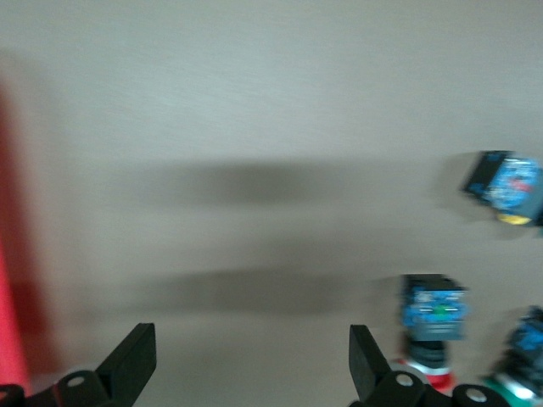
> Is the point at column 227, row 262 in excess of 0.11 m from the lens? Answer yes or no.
Yes.
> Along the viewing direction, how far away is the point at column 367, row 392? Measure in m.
That's 0.115 m.
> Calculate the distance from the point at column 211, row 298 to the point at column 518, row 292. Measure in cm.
Straight line: 24.2 cm.
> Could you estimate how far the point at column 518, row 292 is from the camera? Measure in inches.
It's roughly 10.3 in from the lens.
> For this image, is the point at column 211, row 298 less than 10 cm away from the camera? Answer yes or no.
No.
